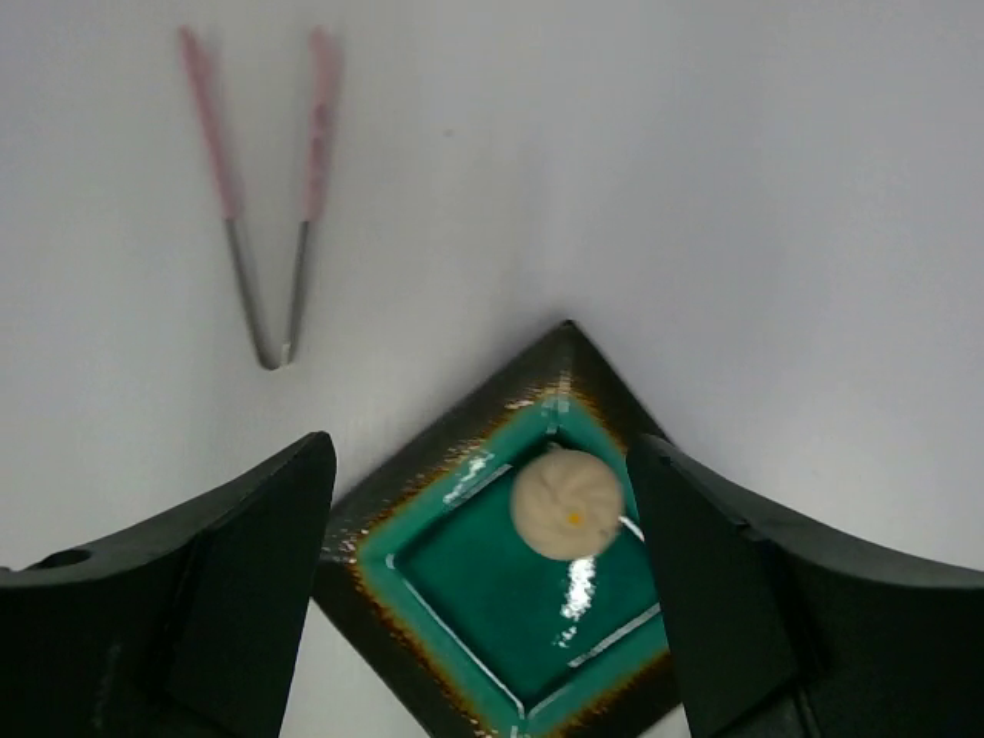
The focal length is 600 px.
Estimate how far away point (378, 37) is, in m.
0.33
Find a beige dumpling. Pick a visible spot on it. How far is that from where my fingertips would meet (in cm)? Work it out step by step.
Where the fingertips would meet: pixel (486, 452), depth: about 14.9 cm
Beige dumpling: pixel (569, 506), depth: about 30.1 cm
Ahead = object depth - fingertip depth = 30.1 - 14.9 = 15.2 cm
Right of the fingertips: about 4.0 cm
Down from the fingertips: about 4.7 cm
Distance = sqrt(ahead^2 + right^2 + down^2) = sqrt(15.2^2 + 4.0^2 + 4.7^2) = 16.4 cm
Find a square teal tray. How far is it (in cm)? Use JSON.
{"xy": [497, 638], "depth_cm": 34.2}
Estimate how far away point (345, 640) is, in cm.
35.3
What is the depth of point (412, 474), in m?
0.33
